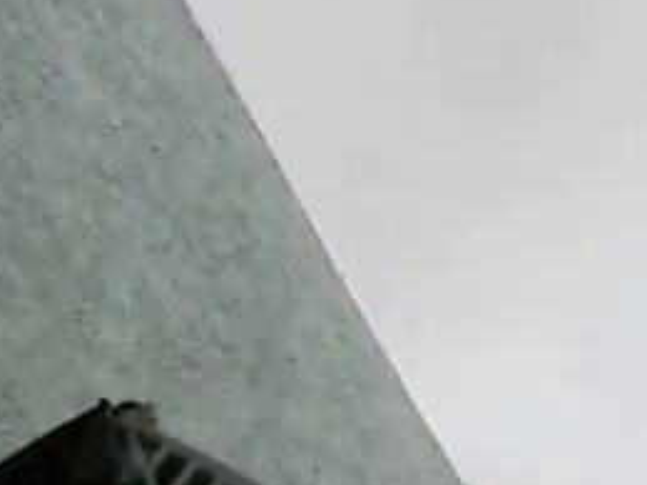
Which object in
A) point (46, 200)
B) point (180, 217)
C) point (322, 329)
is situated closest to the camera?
point (46, 200)

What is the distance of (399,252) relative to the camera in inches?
19.42

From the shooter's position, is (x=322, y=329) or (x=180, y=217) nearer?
(x=180, y=217)

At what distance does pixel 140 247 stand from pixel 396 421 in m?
0.153

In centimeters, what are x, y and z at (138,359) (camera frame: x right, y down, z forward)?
(-5.5, 3.5, 33.2)

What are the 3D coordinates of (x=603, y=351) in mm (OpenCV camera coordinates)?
(112, 44, 469)

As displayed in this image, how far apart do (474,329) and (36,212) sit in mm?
222

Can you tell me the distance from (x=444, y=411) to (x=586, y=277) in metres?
0.082

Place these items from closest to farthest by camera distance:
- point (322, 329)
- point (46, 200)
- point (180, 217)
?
point (46, 200)
point (180, 217)
point (322, 329)

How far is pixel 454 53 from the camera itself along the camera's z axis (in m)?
0.481

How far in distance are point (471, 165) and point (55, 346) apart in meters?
0.232

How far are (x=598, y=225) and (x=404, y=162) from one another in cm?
8.3

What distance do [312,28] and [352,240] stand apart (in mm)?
95

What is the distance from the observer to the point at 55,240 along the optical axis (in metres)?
0.329

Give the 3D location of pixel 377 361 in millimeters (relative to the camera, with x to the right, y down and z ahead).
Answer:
(23, 51, 482)

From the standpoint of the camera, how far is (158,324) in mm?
352

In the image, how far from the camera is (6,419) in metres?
0.272

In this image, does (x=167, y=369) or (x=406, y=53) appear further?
(x=406, y=53)

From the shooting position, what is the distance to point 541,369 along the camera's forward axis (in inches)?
18.78

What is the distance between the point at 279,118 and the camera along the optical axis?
508 mm

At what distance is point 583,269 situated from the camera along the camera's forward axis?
46.9cm

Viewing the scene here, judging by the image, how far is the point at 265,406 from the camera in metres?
0.382

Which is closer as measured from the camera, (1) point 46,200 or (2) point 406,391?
(1) point 46,200
